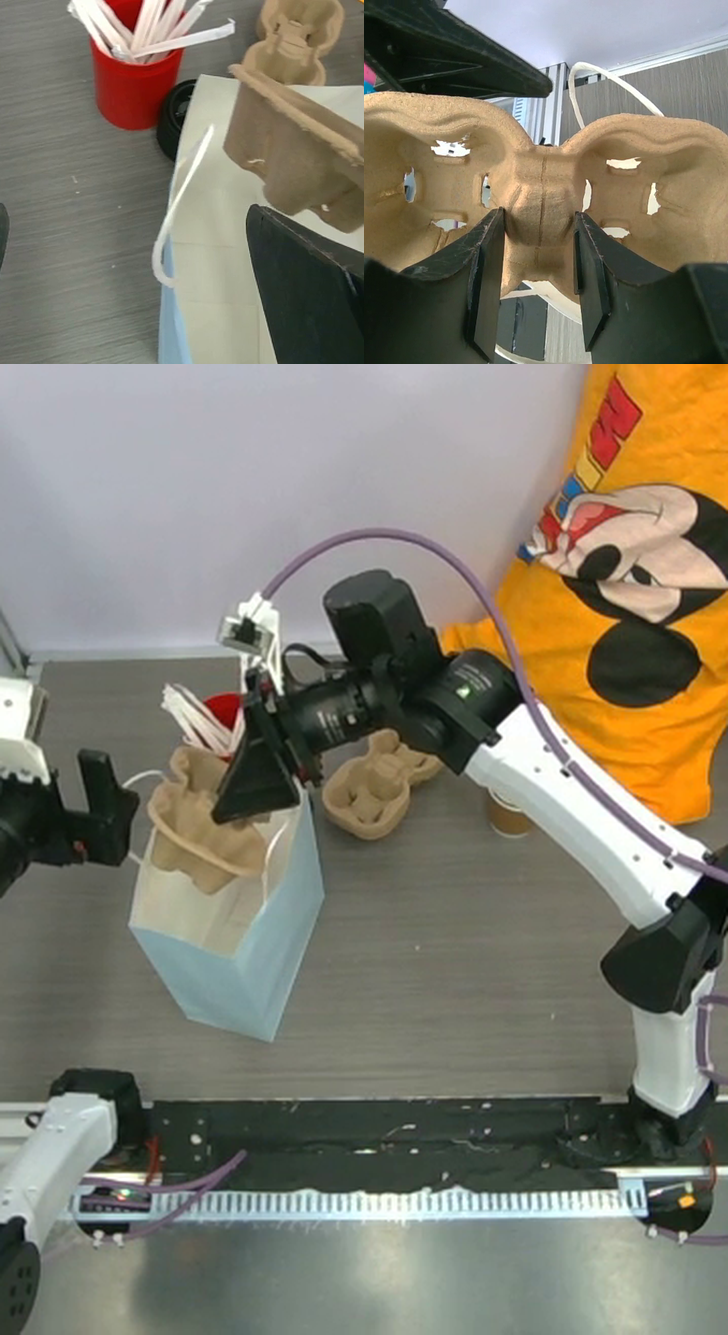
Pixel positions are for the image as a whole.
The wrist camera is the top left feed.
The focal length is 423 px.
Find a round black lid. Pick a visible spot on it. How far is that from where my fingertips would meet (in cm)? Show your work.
Where the fingertips would meet: pixel (125, 210), depth ~ 14.9 cm
Round black lid: pixel (173, 119), depth ~ 48.7 cm
Ahead = object depth - fingertip depth = 48.7 - 14.9 = 33.8 cm
Right of the fingertips ~ 4.7 cm
Down from the fingertips ~ -6.3 cm
Distance = sqrt(ahead**2 + right**2 + down**2) = sqrt(33.8**2 + 4.7**2 + (-6.3)**2) = 34.7 cm
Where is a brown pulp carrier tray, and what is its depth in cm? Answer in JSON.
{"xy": [306, 146], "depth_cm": 16.8}
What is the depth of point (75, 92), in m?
0.583
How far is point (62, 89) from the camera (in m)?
0.584
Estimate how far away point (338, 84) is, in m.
0.600
